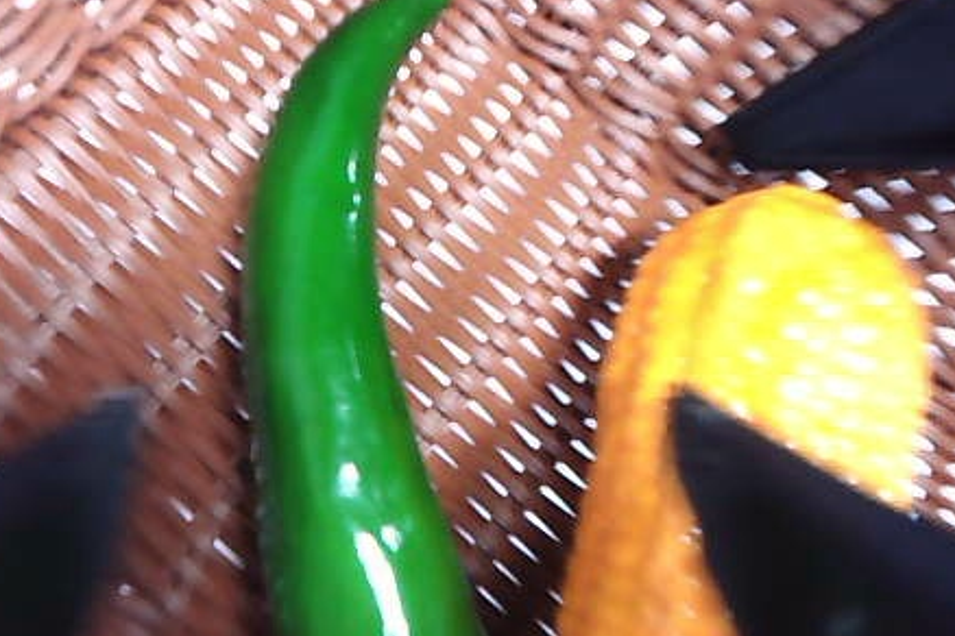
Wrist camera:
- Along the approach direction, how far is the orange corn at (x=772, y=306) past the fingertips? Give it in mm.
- 43 millimetres
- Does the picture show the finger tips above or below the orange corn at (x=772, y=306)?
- below
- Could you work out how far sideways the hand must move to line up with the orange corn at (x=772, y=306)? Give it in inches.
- 2.5 inches right
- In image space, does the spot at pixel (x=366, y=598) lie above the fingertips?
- no
